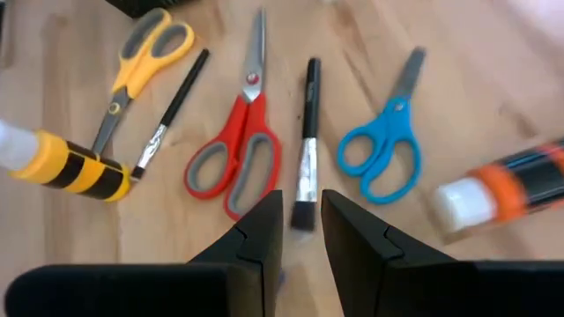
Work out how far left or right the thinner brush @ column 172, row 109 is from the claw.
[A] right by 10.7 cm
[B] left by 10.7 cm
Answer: [B] left by 10.7 cm
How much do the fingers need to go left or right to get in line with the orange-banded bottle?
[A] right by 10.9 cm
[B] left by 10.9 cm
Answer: [A] right by 10.9 cm
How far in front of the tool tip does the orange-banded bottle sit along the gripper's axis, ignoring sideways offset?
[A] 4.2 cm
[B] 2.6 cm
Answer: [A] 4.2 cm
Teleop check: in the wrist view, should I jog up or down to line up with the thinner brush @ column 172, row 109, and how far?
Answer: Up by 0.5 cm.
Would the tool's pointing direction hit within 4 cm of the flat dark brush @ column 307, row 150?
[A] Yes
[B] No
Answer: [A] Yes
